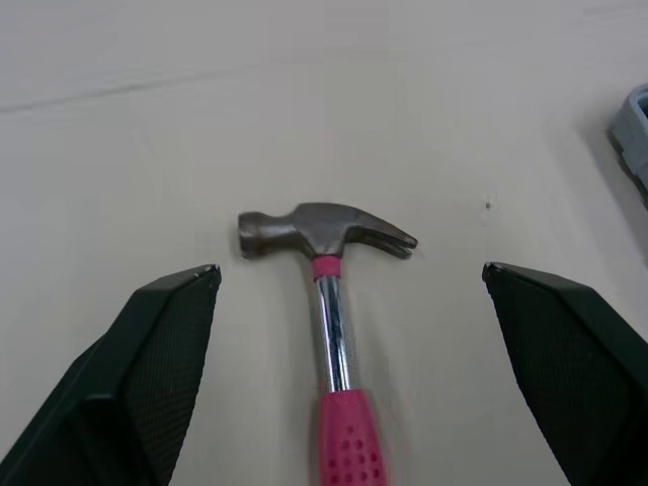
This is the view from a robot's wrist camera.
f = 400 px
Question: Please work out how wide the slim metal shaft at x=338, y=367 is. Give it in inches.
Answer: 0.5 in

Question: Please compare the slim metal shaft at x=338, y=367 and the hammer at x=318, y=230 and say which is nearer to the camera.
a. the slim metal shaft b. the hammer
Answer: a

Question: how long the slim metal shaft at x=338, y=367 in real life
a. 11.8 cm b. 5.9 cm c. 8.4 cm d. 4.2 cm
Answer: d

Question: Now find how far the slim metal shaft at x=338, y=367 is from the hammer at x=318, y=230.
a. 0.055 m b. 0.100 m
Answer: a

